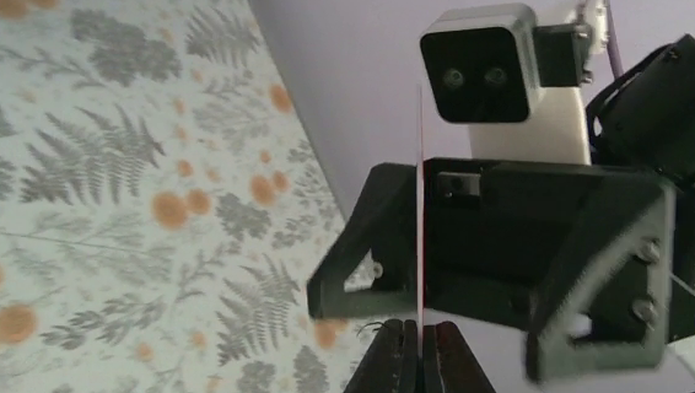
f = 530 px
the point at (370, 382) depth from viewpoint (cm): 7.1
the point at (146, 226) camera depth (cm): 53.9
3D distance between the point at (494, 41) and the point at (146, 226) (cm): 43.8
